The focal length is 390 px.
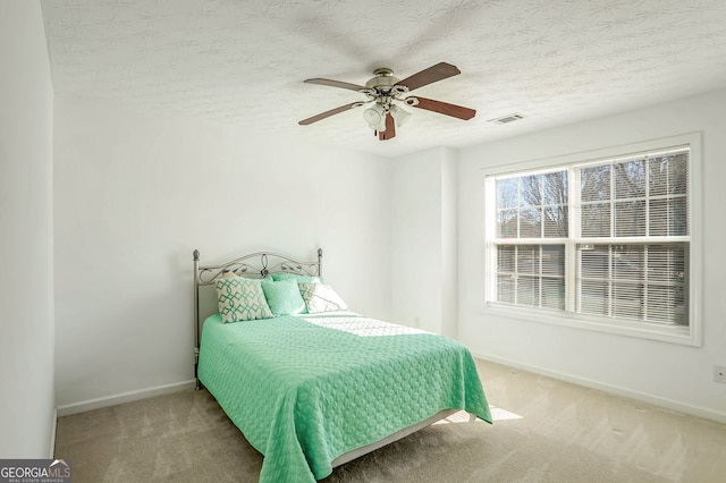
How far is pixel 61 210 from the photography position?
2.97 m

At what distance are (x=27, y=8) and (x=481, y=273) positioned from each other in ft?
13.9

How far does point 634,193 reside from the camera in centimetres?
345

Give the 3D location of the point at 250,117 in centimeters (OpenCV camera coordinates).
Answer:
(-103, -114, 353)

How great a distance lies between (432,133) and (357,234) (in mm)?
1559

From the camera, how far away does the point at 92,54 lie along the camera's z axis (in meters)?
2.39

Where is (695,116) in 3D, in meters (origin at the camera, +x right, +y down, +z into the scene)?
(2.64, -0.99, 3.06)

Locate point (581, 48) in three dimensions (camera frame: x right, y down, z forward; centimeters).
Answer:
(131, -116, 232)

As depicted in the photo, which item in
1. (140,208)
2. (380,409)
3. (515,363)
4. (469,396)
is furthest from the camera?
(515,363)

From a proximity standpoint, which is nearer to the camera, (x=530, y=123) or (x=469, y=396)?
(x=469, y=396)

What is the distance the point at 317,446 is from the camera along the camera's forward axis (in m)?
1.94

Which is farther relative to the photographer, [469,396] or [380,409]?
[469,396]

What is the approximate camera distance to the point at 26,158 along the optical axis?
4.48 feet

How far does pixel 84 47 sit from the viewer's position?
7.54 ft

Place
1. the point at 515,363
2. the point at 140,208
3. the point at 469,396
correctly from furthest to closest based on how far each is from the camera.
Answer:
the point at 515,363
the point at 140,208
the point at 469,396

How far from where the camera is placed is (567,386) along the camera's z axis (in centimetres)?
362

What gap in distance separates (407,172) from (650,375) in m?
3.28

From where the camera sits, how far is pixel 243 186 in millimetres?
3918

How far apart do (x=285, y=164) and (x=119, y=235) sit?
174 centimetres

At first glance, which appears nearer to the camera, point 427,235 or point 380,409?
point 380,409

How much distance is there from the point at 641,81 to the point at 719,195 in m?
1.09

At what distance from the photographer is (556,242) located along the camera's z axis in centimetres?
396

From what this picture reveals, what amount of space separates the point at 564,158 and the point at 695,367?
2080 mm
